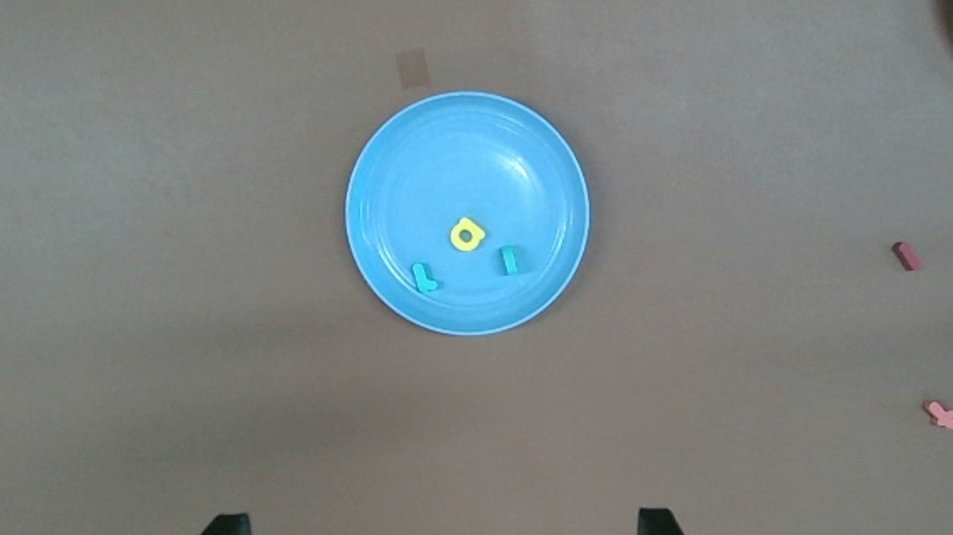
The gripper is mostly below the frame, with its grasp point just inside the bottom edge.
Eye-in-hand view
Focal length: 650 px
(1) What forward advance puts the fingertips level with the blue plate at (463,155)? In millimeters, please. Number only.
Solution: 387
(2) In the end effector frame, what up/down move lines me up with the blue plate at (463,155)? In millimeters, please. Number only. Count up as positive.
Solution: 131
